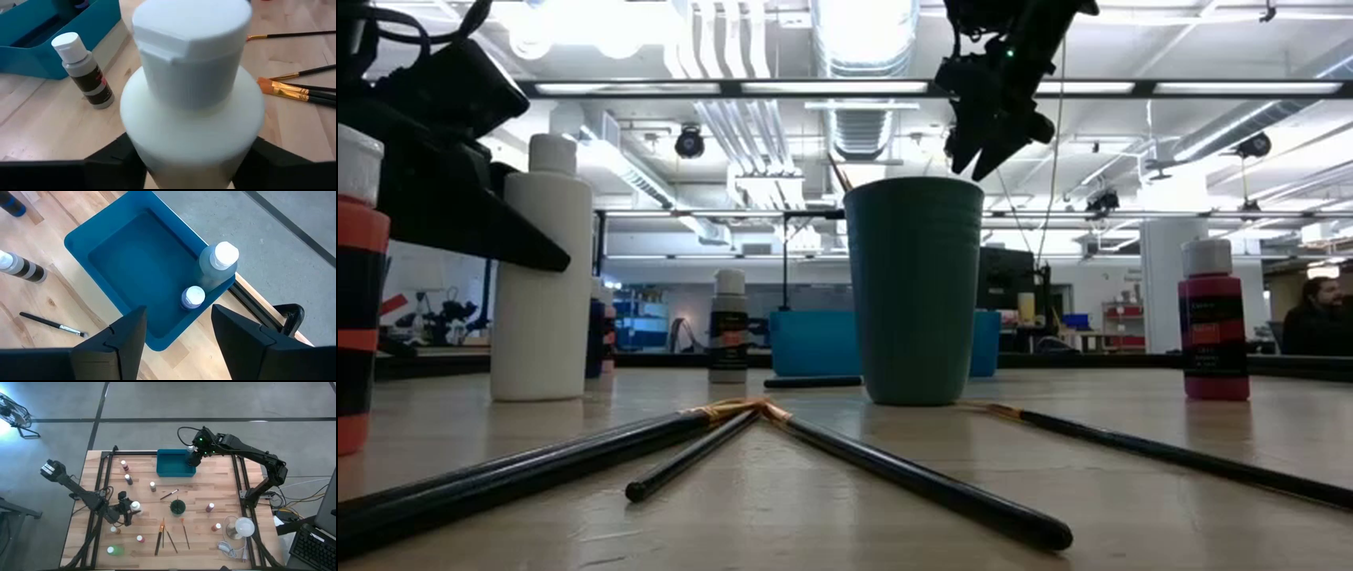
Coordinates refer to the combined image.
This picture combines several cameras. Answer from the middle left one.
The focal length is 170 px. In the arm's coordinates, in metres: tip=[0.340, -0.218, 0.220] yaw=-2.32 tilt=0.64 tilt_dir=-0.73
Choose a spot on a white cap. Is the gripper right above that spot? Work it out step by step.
White cap: pixel (192, 297)
Spot straight below the gripper: (174, 326)
Offset right in the image ~ 0.024 m
Offset up in the image ~ 0.036 m
Image right, in the arm's axes = (cos(yaw), sin(yaw)) = (cos(-2.32), sin(-2.32)) = (-0.681, -0.732)
Image up, in the arm's axes = (-sin(yaw), cos(yaw)) = (0.732, -0.681)
Move = offset right * image right + offset up * image up = 0.024 * (-0.681, -0.732) + 0.036 * (0.732, -0.681) = (0.010, -0.042) m
Target = tip + move = (0.340, -0.218) + (0.010, -0.042) = (0.350, -0.260) m
Length of the move = sqrt(0.010**2 + (-0.042)**2) = 0.043 m
Lined up (within 0.02 m)? 0.043 >= 0.02, so no
